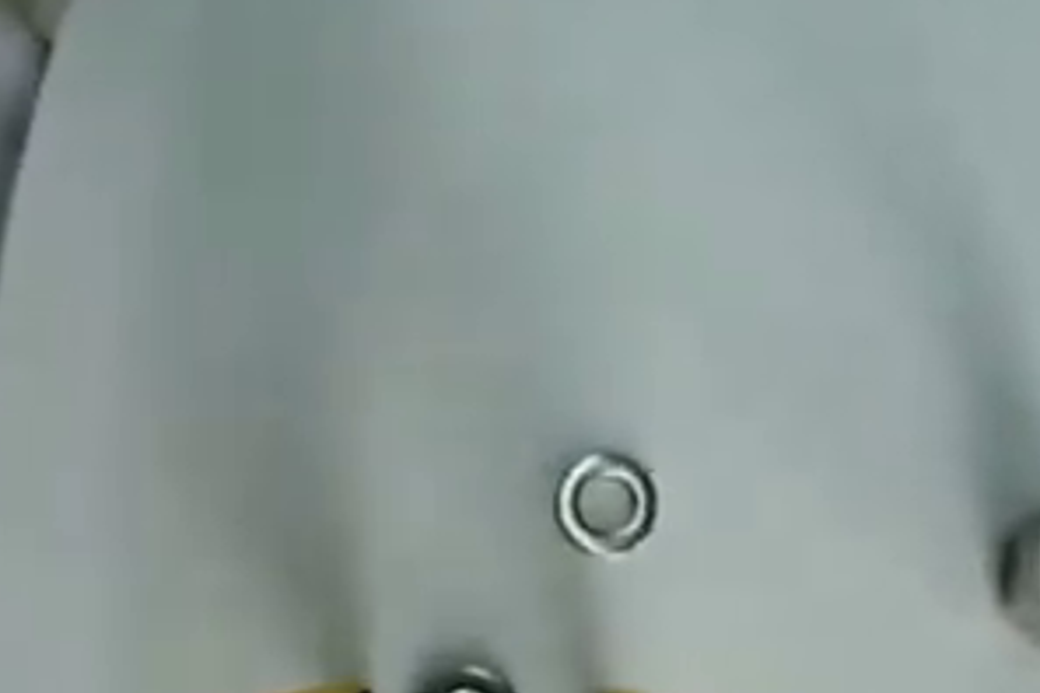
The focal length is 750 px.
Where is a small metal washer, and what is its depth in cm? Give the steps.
Position in the image: (618, 474)
Edges: (605, 453), (605, 554)
Span in the image = 554 - 453 = 101 px
Physical span ~ 1.9 cm
Distance from the camera = focal length * physical span / span in the image = 750 * 1.9 / 101 = 14.1 cm
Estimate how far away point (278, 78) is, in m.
0.17
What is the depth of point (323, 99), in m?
0.17
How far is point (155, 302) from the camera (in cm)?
15.0
